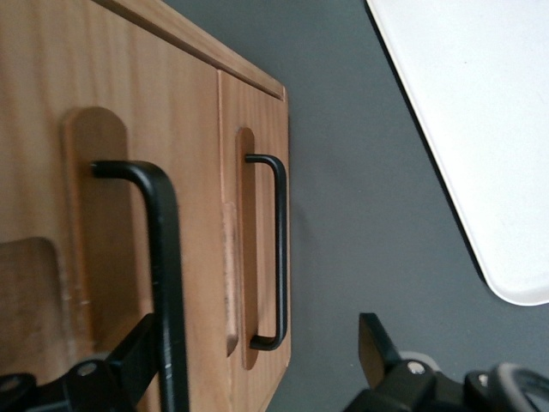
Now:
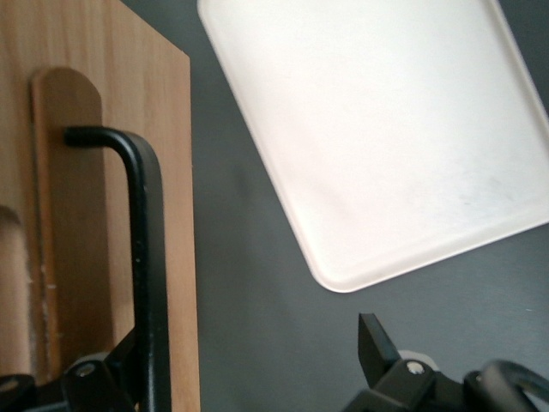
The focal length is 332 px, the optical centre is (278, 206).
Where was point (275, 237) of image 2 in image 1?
[437, 240]
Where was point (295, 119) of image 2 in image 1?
[471, 110]
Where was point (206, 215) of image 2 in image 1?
[356, 214]
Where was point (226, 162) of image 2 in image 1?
[383, 158]
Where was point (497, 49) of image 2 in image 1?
out of view
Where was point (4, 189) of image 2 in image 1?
moved
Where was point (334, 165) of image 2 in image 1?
[516, 161]
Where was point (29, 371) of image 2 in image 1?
on the gripper
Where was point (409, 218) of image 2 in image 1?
out of view
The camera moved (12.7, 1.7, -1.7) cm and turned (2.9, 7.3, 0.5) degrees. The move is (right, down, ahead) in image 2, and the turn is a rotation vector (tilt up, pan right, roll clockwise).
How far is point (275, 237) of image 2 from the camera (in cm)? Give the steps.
Same point in image 1: (437, 240)
Lens distortion: small
With the camera's turn undone = (437, 240) rotated by (-2.9, -7.3, -0.5) degrees = (389, 254)
Shift in x = 389 - 275 = 114 px
Pixels from centre = 389 - 278 = 111 px
Depth = (focal length * move right - pixels from centre * move ahead) / shift = (332 * 12.7 - 111 * (-1.7)) / 114 = (4216.4 - (-188.7)) / 114 = 4405.1 / 114 = 38.6 cm
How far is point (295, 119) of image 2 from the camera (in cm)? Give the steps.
Same point in image 1: (471, 110)
Lens distortion: small
With the camera's turn undone = (471, 110) rotated by (-2.9, -7.3, -0.5) degrees = (415, 132)
Shift in x = 415 - 295 = 120 px
Pixels from centre = 415 - 278 = 137 px
Depth = (focal length * move right - pixels from centre * move ahead) / shift = (332 * 12.7 - 137 * (-1.7)) / 120 = (4216.4 - (-232.9)) / 120 = 4449.3 / 120 = 37.1 cm
